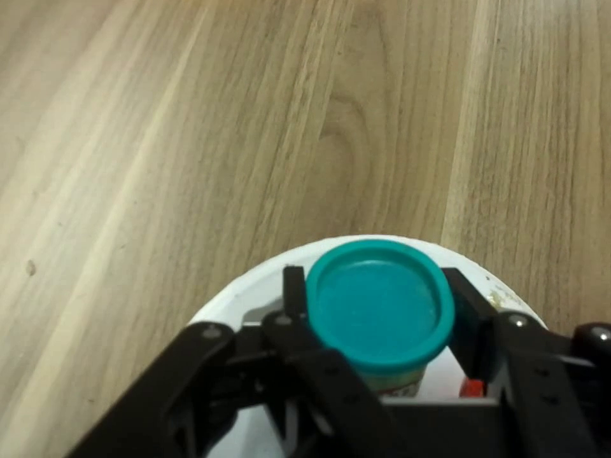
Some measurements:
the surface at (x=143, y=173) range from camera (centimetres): 21.2
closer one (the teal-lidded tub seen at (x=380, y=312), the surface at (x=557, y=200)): teal-lidded tub seen at (x=380, y=312)
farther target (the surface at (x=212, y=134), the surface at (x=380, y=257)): surface at (x=212, y=134)
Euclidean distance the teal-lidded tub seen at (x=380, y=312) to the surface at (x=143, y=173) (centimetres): 12.8
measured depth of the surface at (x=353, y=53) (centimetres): 26.6
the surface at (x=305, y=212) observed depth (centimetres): 22.9
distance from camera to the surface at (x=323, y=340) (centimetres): 13.3
